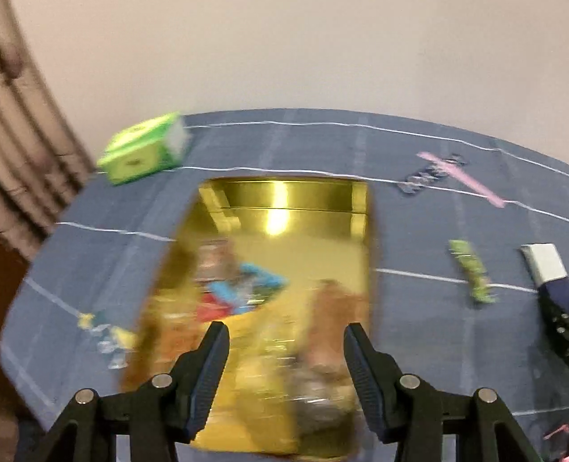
Which is the more faraway one, the spot at x=319, y=23 or the spot at x=366, y=255? Return JSON.
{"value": "spot at x=319, y=23"}
The spot at x=144, y=143 — depth? (in centimeters) Return JSON.
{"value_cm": 35.9}
Camera distance of the blurred tin at x=290, y=195? (in centimeters) Return JSON.
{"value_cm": 28.8}
How far does the spot at x=300, y=429 lie from the point of view of this shot? (in centimeters) Return JSON.
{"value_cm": 14.3}
